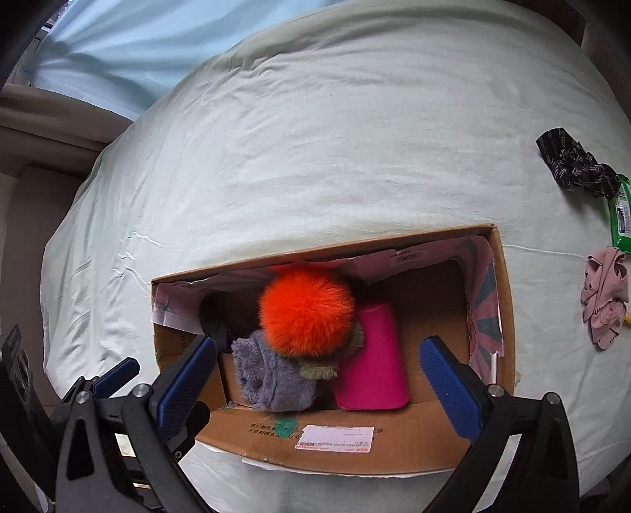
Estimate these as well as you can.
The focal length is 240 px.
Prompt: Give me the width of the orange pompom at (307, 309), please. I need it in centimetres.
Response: About 7.1 cm

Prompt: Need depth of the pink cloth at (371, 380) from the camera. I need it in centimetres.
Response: About 18.4 cm

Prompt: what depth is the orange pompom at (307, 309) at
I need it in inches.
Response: About 6.5 in

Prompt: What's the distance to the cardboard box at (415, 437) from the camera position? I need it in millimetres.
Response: About 146 mm

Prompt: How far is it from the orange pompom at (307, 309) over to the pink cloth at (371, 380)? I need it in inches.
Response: About 3.4 in

